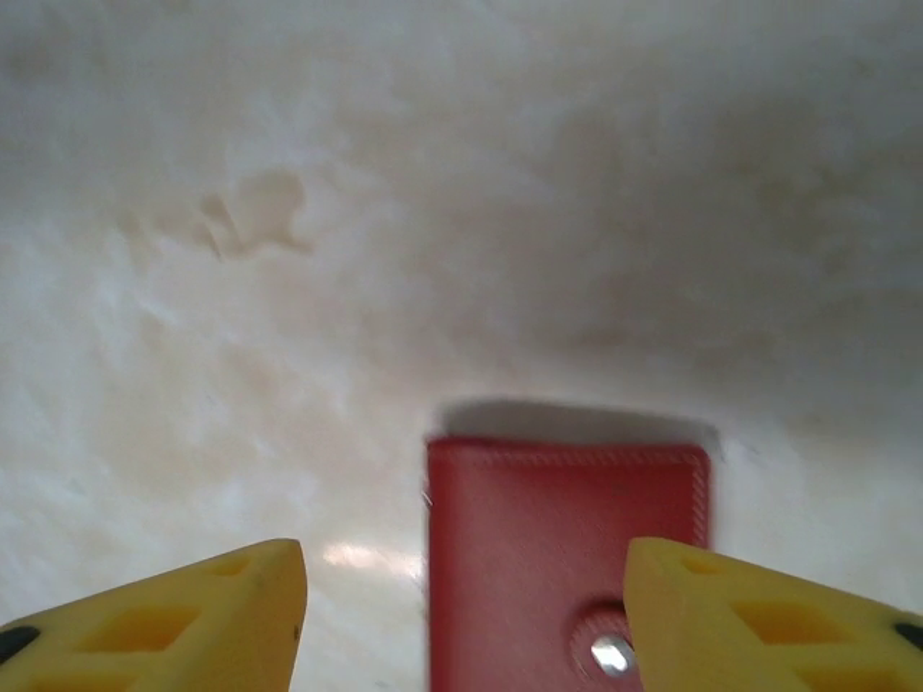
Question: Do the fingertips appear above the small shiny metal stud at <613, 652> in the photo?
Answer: yes

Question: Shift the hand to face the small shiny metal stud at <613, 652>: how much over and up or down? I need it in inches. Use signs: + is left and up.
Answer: [-1.5, -2.3]

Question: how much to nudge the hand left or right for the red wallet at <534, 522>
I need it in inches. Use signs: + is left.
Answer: -0.7

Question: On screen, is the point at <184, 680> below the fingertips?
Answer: yes

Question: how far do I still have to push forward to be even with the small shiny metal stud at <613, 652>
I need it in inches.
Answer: 1.1

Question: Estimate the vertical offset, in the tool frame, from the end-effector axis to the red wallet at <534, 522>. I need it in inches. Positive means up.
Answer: -1.4

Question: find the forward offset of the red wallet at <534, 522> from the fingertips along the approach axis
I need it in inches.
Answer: 1.9

